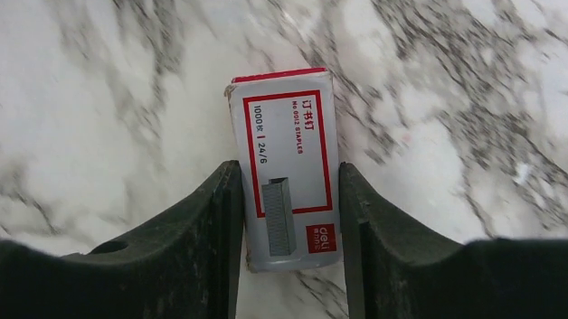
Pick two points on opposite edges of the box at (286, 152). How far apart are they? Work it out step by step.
Actual span ≈ 7.1 cm
Endpoints: (277, 72), (301, 268)
Span in pixels = √((301 - 277)² + (268 - 72)²) = 197 px
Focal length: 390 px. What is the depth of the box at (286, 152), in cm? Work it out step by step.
Depth = focal length × actual span / span in pixels = 390 × 7.1 / 197 = 14.1 cm
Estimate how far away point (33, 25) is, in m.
0.149
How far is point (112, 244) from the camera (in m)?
0.074
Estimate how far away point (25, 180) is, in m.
0.154
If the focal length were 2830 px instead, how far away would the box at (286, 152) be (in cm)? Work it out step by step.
Depth = focal length × actual span / span in pixels = 2830 × 7.1 / 197 = 102.0 cm
